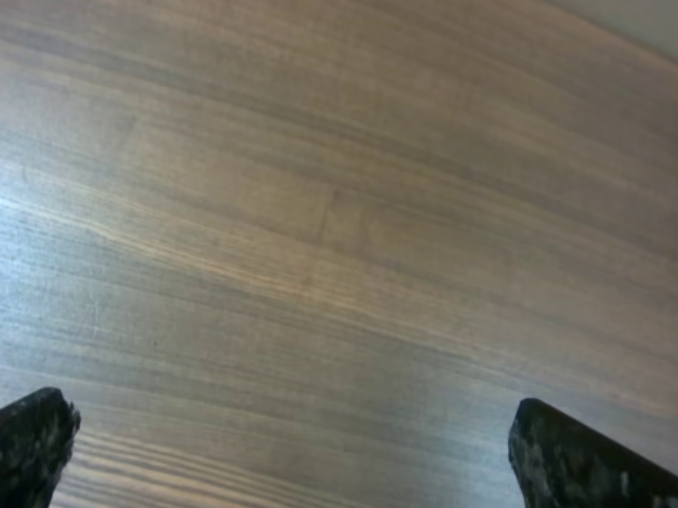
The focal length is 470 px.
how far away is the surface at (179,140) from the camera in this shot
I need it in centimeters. ~34.6 centimetres.
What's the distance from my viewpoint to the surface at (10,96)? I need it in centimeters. ~31.2 centimetres.
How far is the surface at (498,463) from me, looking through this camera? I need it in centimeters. ~37.7 centimetres.
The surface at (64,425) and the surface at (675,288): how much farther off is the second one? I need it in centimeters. ~38.6 centimetres.
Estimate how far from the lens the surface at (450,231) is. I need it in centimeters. ~40.7 centimetres.
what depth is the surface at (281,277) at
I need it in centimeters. ~35.0 centimetres.
